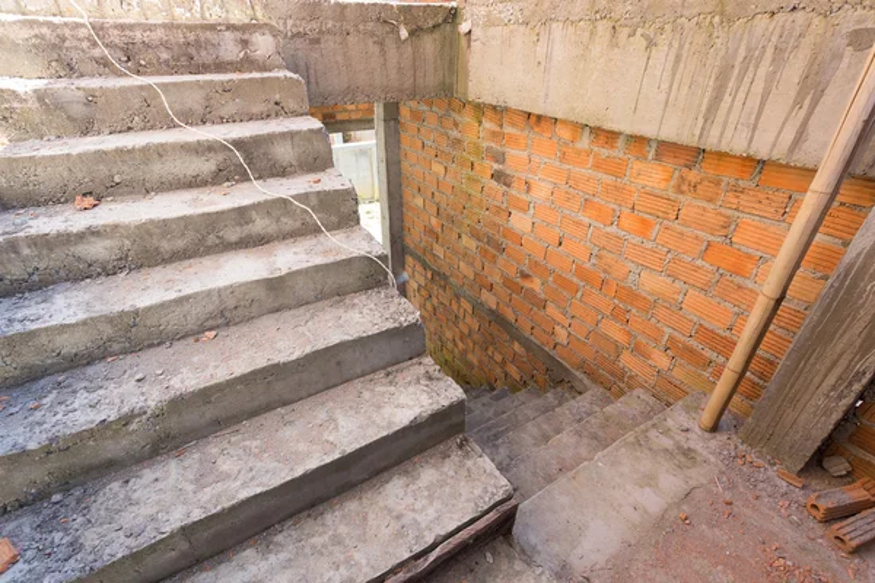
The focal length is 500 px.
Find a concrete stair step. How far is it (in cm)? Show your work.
Location: (581, 443)
Edge pixels: (514, 484), (654, 398)
Size in pixels = sqrt((654 - 514)**2 + (484 - 398)**2) = 164 px
Physical size ~ 59.3 cm
Distance = focal length * physical size / size in pixels = 500 * 59.3 / 164 = 180.8 cm
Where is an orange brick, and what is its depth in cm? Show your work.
Location: (757, 201)
Edge pixels: (724, 197), (786, 206)
Size in pixels = sqrt((786 - 724)**2 + (206 - 197)**2) = 63 px
Physical size ~ 18.5 cm
Distance = focal length * physical size / size in pixels = 500 * 18.5 / 63 = 146.8 cm
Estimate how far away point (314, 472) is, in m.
1.205
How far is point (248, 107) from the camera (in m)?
1.662
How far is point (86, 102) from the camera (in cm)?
146.4
